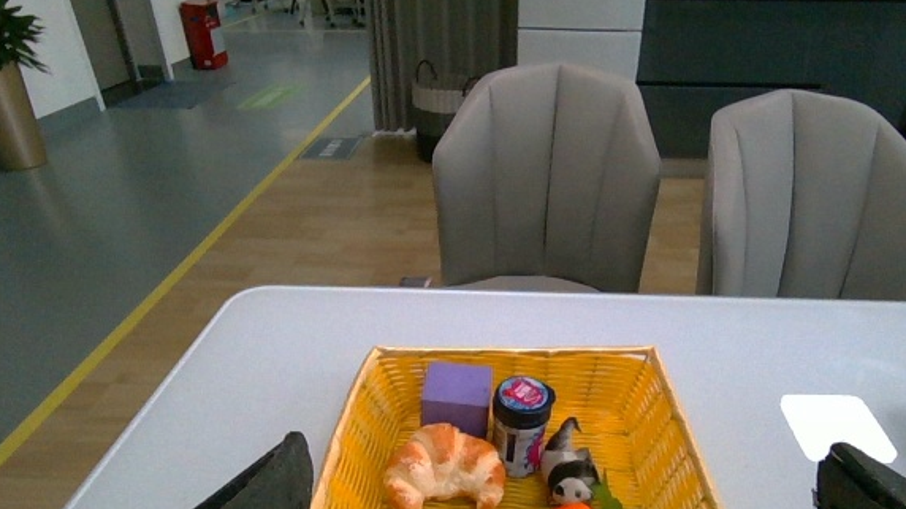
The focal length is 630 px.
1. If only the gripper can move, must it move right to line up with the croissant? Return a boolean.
False
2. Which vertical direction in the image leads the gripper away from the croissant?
Up
